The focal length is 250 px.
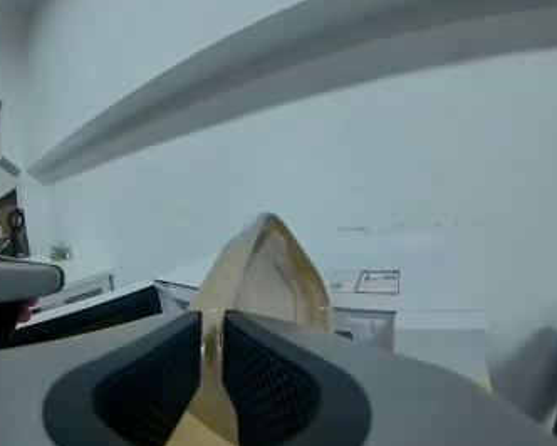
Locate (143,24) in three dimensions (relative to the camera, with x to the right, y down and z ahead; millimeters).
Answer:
(-427, -678, 620)

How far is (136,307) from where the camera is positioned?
0.34m

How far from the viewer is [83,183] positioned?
4.003 ft

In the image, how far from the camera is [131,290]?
0.35m

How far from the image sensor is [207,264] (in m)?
0.46

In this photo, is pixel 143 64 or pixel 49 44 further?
pixel 49 44

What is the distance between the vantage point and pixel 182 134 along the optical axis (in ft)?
2.69

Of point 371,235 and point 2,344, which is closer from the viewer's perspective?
point 2,344

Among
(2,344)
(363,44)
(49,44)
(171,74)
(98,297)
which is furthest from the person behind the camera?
(49,44)

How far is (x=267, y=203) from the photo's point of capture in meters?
0.72

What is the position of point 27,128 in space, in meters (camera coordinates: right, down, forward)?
(-2.018, -0.749, 1.336)

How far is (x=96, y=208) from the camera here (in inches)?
46.56

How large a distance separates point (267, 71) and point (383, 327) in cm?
67.2

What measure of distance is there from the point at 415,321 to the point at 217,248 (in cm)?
69.4

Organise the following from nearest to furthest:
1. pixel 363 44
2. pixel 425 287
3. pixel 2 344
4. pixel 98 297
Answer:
pixel 2 344 → pixel 425 287 → pixel 98 297 → pixel 363 44

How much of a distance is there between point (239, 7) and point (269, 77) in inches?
8.20

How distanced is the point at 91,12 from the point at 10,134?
5.160 feet

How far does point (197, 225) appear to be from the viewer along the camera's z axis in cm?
85.3

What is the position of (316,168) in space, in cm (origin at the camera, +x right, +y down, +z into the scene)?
(9.8, -13.7, 64.7)

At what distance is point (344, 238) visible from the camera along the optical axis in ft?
1.98

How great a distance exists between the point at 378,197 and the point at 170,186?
0.70 m

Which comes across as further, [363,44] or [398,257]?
[363,44]

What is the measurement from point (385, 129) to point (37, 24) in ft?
8.94
